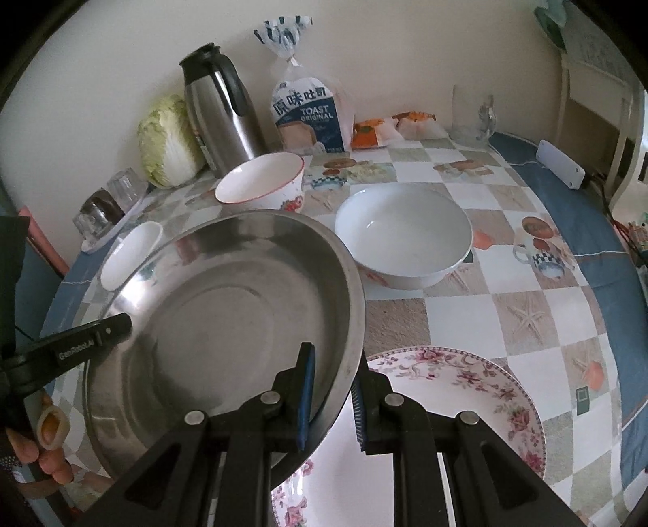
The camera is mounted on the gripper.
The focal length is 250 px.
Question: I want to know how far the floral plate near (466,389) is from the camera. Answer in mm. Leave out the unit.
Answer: 146

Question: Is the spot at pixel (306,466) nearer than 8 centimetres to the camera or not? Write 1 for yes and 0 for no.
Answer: 0

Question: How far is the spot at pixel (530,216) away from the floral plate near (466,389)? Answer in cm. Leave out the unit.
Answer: 25.7

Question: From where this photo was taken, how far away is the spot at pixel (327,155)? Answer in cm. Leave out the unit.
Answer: 39.8

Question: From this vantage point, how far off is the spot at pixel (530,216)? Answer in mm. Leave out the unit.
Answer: 241

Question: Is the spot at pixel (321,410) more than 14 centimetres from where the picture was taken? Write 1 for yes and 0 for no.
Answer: 0

